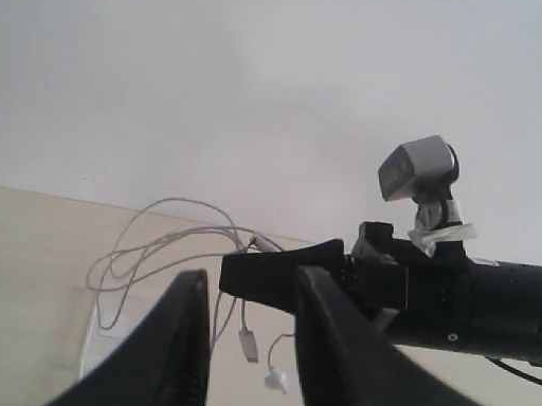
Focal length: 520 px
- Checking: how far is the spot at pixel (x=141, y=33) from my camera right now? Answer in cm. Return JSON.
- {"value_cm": 53.7}
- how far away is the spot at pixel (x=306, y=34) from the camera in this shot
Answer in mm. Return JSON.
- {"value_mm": 563}
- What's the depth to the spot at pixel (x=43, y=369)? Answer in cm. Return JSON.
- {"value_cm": 45.8}
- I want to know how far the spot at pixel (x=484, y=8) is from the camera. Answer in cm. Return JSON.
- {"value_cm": 57.5}
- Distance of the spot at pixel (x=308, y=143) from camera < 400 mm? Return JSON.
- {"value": false}
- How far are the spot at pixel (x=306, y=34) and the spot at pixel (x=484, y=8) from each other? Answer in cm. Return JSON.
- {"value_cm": 19.7}
